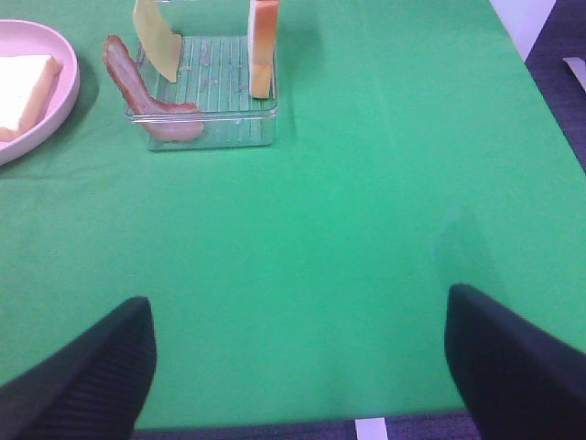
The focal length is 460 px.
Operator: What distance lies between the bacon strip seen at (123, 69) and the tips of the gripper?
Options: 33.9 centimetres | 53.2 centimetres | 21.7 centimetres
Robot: 33.9 centimetres
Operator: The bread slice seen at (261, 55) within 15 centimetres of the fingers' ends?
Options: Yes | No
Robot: No
